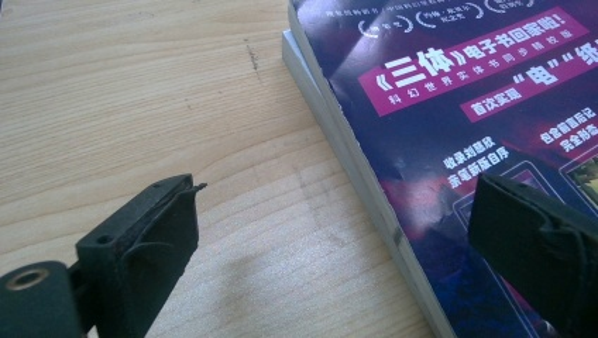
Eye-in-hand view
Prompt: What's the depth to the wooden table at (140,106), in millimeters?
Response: 168mm.

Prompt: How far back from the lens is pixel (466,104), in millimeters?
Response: 133mm.

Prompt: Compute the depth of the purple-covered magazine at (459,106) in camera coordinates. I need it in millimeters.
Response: 133mm.

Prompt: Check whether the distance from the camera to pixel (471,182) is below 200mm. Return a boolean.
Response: True

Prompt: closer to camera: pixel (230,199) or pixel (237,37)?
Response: Pixel (230,199).

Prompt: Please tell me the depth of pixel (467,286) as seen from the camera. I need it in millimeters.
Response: 95mm.

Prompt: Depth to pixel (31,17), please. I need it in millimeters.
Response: 207mm.

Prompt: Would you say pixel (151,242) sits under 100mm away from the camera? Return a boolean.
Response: True

